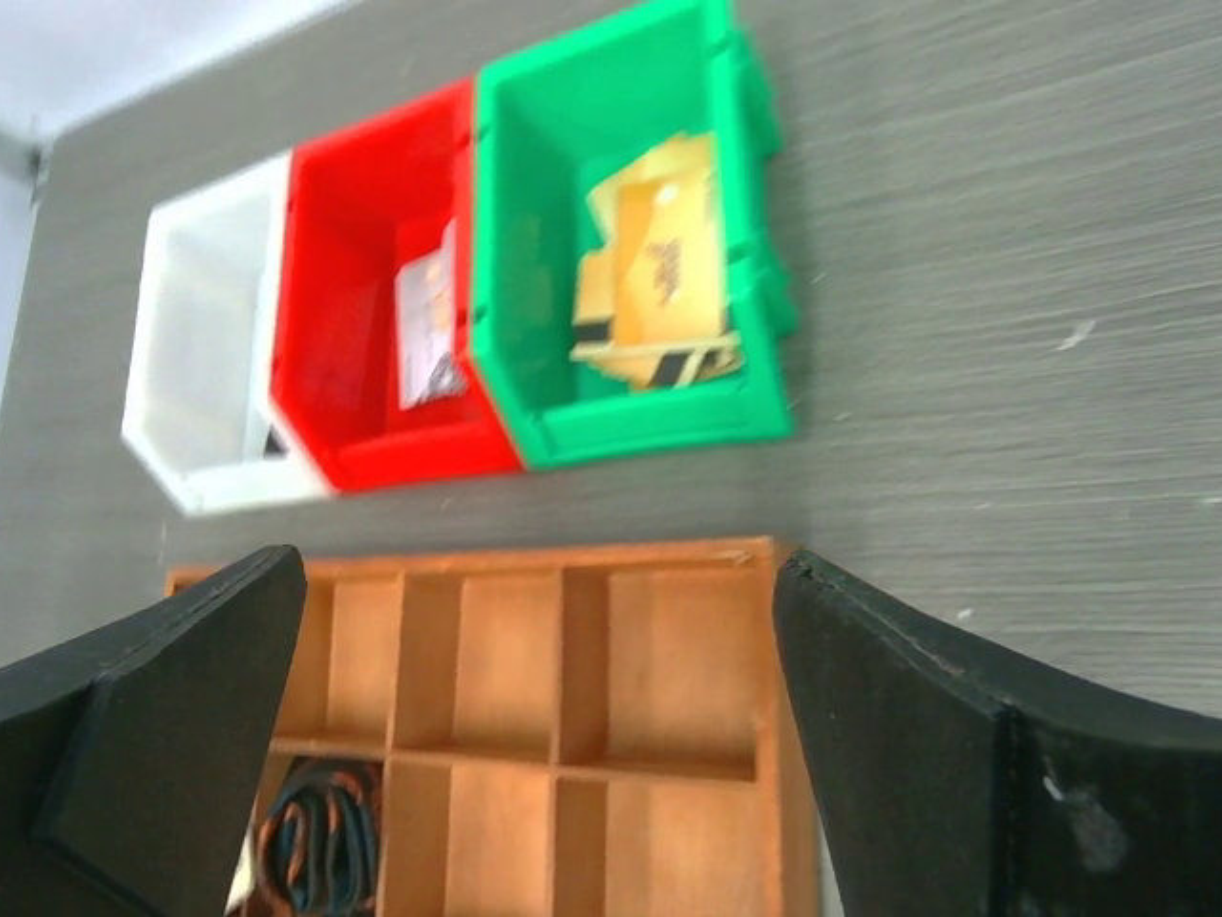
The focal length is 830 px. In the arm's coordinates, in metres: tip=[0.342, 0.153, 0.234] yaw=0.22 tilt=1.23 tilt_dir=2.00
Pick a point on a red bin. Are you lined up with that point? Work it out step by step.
Red bin: at (380, 190)
Where the gripper would land if it went straight down: (815, 650)
Offset right in the picture ~ -0.199 m
Offset up in the picture ~ 0.256 m
Picture right, in the arm's axes = (cos(yaw), sin(yaw)) = (cos(0.22), sin(0.22)) = (0.976, 0.218)
Picture up, in the arm's axes = (-sin(yaw), cos(yaw)) = (-0.218, 0.976)
Move = offset right * picture right + offset up * picture up = -0.199 * (0.976, 0.218) + 0.256 * (-0.218, 0.976) = (-0.250, 0.206) m
Target = tip + move = (0.342, 0.153) + (-0.250, 0.206) = (0.092, 0.359) m
Length of the move = sqrt((-0.250)**2 + 0.206**2) = 0.324 m
Lined up (within 0.02 m)? 0.324 >= 0.02, so no
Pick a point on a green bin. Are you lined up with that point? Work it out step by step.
Green bin: at (650, 75)
Where the gripper would land if it went straight down: (815, 650)
Offset right in the picture ~ -0.034 m
Offset up in the picture ~ 0.247 m
Picture right, in the arm's axes = (cos(yaw), sin(yaw)) = (cos(0.22), sin(0.22)) = (0.976, 0.218)
Picture up, in the arm's axes = (-sin(yaw), cos(yaw)) = (-0.218, 0.976)
Move = offset right * picture right + offset up * picture up = -0.034 * (0.976, 0.218) + 0.247 * (-0.218, 0.976) = (-0.087, 0.234) m
Target = tip + move = (0.342, 0.153) + (-0.087, 0.234) = (0.255, 0.387) m
Length of the move = sqrt((-0.087)**2 + 0.234**2) = 0.250 m
Lined up (within 0.02 m)? 0.250 >= 0.02, so no
